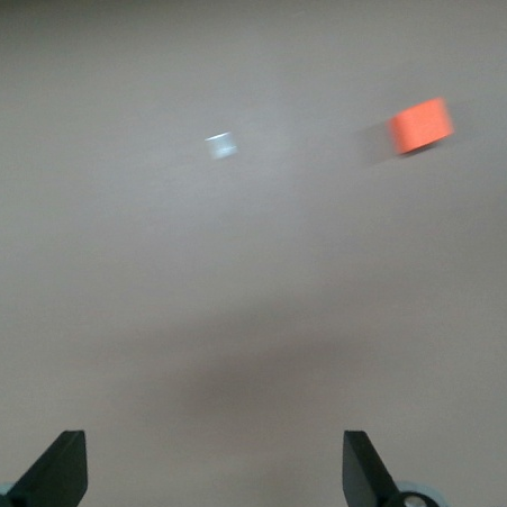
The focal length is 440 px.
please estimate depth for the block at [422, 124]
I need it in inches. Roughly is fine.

22 inches.

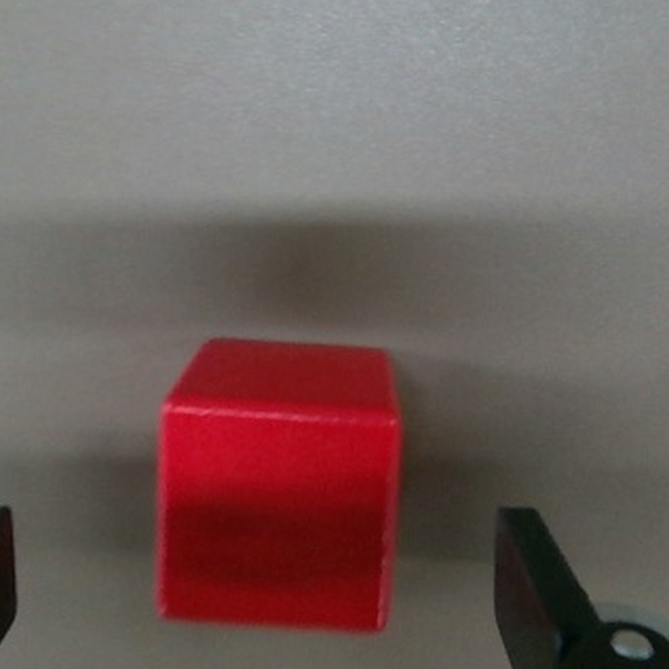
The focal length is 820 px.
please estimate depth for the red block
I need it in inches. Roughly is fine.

7 inches.

